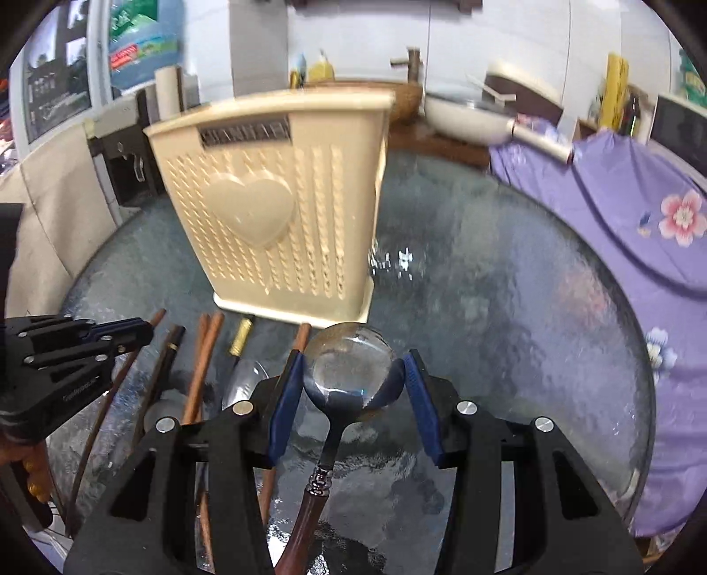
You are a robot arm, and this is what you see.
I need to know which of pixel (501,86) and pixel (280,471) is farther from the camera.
pixel (501,86)
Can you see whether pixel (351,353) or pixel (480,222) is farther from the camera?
pixel (480,222)
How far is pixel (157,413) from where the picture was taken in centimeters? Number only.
13.6
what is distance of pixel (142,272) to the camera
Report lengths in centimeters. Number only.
25.0
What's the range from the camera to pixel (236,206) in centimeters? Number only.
13.8
